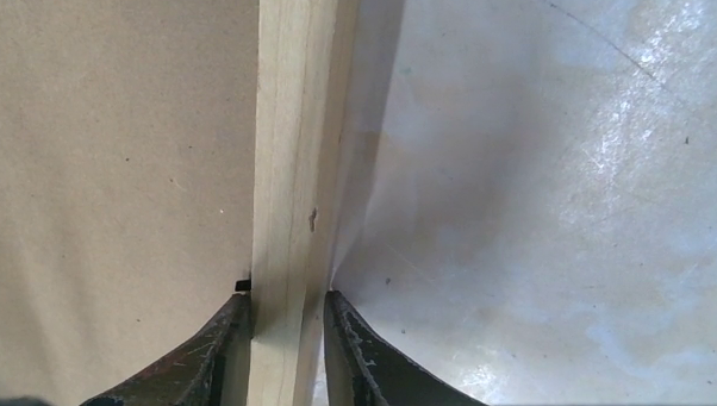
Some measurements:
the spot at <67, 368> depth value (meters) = 0.205
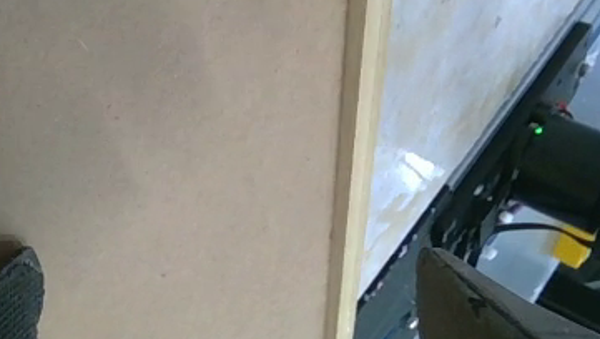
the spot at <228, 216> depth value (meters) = 0.221
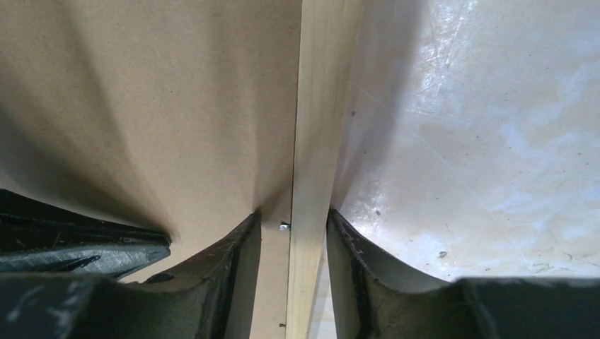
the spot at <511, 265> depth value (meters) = 0.148
